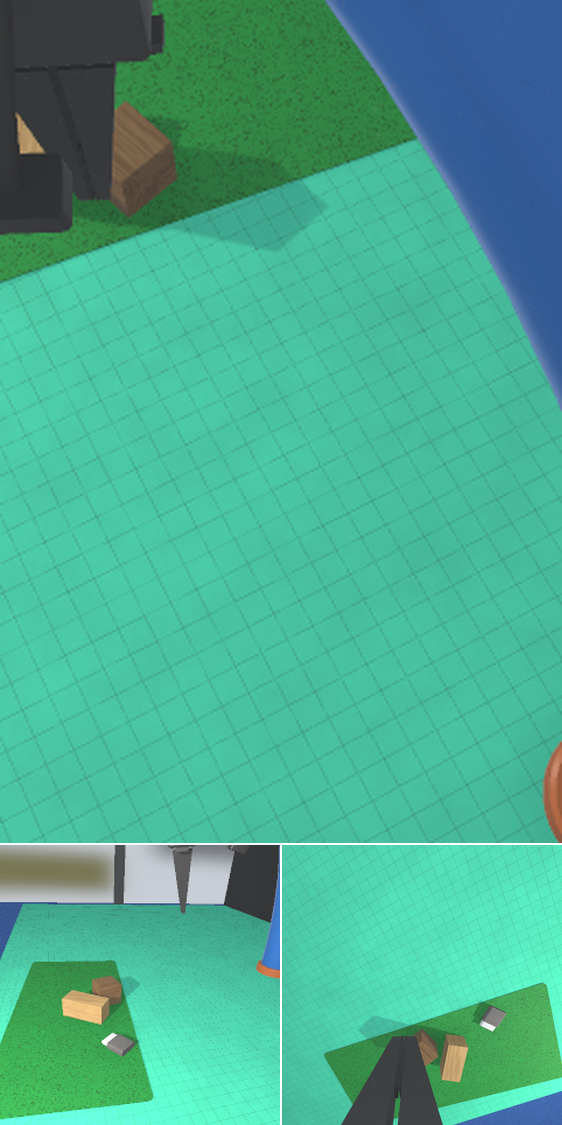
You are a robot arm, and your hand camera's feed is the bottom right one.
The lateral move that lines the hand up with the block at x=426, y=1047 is 25 millimeters right.
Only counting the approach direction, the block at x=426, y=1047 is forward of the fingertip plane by 136 millimeters.
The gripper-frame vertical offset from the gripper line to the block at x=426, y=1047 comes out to 137 millimeters down.
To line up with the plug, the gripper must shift right.
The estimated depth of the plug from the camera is 306 millimeters.
